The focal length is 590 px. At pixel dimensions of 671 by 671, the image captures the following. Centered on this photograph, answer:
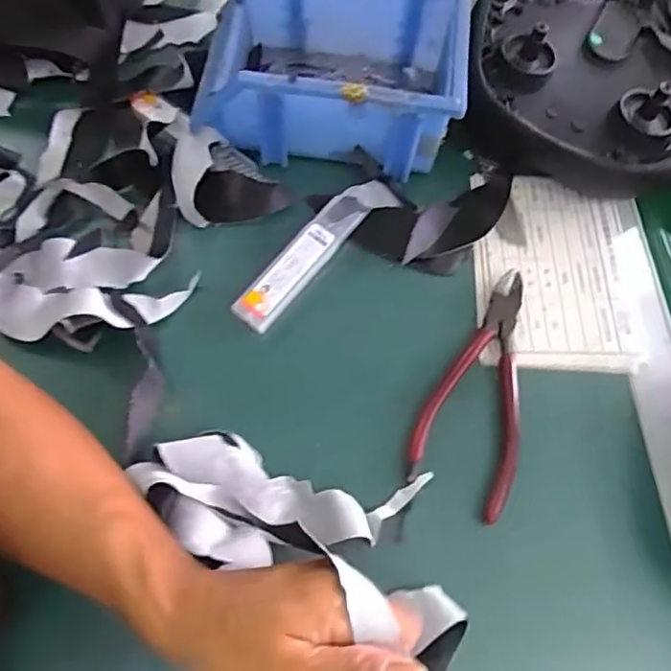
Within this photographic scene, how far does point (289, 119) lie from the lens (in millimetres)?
394

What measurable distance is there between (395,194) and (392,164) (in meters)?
0.022

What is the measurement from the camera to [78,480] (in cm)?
29.1

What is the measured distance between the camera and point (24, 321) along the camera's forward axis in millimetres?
363

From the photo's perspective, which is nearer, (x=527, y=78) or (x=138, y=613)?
(x=138, y=613)

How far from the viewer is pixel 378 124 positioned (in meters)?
0.386

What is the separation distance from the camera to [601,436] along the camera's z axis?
1.286ft

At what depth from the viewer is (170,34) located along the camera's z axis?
47.6 centimetres

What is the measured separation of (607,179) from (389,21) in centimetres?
19.7

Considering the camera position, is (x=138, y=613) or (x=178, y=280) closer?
(x=138, y=613)

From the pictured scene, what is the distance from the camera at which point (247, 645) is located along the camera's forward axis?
9.80 inches

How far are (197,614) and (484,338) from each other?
228mm

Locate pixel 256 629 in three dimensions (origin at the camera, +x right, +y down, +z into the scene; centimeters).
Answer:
(-3.3, 12.4, 25.0)

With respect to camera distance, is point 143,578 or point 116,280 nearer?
point 143,578

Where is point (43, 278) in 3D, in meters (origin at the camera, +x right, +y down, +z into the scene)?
(-0.185, -0.036, 0.376)

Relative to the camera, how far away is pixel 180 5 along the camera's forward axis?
0.498 m

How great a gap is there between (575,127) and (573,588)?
31.5 centimetres

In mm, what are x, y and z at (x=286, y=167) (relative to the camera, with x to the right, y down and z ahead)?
(-36, -123, 435)

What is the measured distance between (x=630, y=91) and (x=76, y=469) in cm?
42.5

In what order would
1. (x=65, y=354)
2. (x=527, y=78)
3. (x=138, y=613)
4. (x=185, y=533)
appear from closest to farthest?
(x=138, y=613) → (x=185, y=533) → (x=65, y=354) → (x=527, y=78)

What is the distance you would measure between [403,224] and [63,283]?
0.226 m

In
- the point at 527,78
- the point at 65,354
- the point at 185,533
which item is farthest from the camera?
the point at 527,78

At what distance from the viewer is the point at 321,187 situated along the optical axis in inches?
16.67
